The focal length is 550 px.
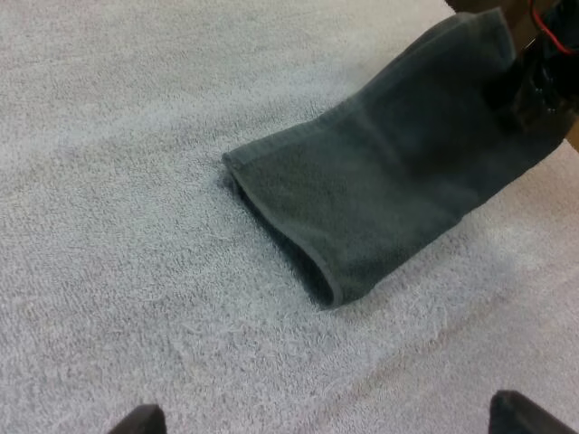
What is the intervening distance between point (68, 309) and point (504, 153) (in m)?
0.324

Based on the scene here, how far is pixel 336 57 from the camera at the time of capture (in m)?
0.470

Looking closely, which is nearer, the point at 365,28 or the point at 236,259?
the point at 236,259

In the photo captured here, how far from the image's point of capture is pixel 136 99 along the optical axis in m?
0.371

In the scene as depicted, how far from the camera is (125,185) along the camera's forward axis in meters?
0.342

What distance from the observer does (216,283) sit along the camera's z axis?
340mm

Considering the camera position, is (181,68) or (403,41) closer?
(181,68)

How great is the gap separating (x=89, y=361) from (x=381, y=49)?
36.1 cm

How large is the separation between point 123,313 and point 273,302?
0.301 ft

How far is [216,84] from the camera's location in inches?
15.90

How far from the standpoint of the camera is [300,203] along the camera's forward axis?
0.388 m

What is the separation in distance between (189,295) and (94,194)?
3.25 inches

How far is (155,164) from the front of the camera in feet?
1.170

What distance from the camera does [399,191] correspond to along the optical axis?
1.390 feet

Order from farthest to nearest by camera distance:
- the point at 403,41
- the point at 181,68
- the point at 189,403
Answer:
the point at 403,41 > the point at 181,68 > the point at 189,403

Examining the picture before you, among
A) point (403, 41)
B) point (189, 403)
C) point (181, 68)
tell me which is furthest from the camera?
point (403, 41)

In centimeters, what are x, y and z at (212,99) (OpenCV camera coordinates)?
(-6.3, -9.2, 39.7)

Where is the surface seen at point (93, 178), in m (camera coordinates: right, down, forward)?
(-0.125, -0.029, 0.336)

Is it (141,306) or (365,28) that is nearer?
(141,306)

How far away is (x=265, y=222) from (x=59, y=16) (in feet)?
0.639

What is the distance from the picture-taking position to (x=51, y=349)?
0.942 ft

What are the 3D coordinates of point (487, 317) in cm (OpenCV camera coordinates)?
(14.3, 7.0, 42.3)

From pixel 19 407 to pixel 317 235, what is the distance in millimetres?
202
